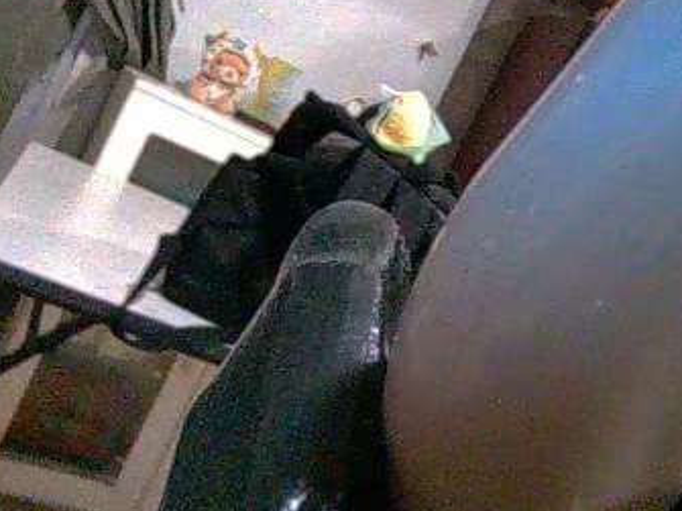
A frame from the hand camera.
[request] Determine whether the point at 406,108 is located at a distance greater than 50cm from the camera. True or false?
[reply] true
